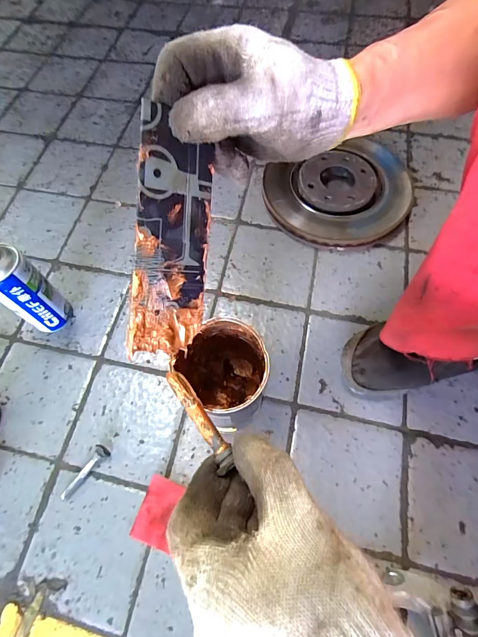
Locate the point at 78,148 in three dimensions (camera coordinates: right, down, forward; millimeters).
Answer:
(-359, -380, 740)

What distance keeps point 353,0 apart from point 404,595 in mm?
1366

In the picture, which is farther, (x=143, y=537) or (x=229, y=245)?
(x=229, y=245)

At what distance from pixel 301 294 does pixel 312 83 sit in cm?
38.2

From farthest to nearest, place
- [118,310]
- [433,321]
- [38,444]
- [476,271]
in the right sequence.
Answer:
[118,310] → [38,444] → [433,321] → [476,271]

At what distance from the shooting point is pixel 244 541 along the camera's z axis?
0.612 feet

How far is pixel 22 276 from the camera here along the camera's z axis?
437 mm

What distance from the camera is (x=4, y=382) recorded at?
0.525 m

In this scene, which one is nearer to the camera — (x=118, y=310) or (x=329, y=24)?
(x=118, y=310)

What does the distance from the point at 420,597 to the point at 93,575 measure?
37.6cm

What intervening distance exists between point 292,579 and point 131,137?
0.835 m

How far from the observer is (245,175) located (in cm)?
25.9

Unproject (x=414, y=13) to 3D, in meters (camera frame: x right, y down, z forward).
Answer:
(0.445, -0.777, 0.868)

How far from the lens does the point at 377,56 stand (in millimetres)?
254

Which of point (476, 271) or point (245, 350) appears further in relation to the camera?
point (245, 350)

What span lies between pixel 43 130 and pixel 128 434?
0.727 meters

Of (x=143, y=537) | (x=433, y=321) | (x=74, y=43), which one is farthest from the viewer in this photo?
(x=74, y=43)

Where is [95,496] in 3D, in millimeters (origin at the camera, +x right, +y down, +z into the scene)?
(-193, 237, 463)

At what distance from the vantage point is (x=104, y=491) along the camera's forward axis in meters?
0.465

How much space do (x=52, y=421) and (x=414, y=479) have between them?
0.509 m

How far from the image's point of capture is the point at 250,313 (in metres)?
0.571

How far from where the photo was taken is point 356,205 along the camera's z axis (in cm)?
62.3

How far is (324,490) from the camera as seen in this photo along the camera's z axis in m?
0.462
